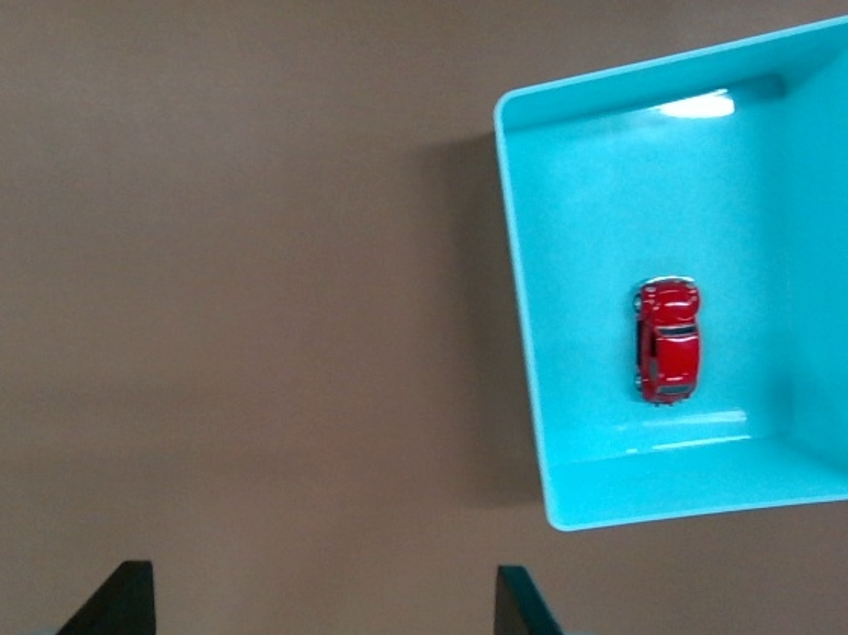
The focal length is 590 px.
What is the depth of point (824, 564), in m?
0.54
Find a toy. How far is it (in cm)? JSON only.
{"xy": [668, 301], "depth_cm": 47.4}
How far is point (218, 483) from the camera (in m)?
0.58
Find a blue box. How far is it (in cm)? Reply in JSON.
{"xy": [694, 165], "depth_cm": 46.7}
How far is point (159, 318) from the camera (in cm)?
55.0
